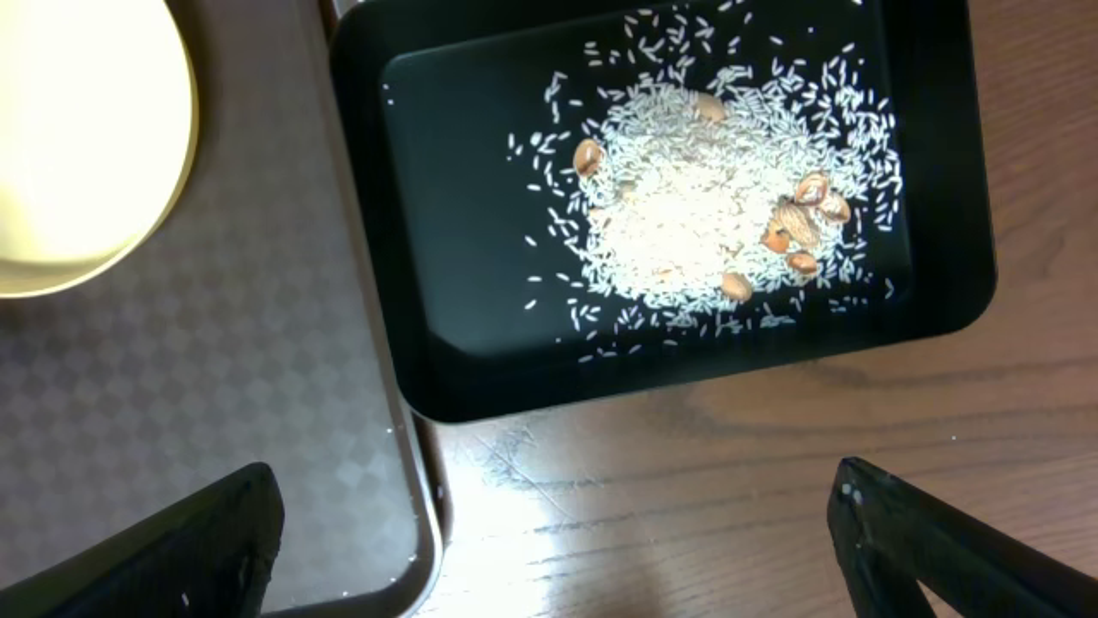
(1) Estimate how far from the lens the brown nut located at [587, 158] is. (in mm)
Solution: 276
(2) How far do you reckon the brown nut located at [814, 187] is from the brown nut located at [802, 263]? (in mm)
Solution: 38
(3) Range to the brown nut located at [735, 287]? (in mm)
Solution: 281
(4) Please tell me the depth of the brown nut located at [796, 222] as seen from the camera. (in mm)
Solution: 278
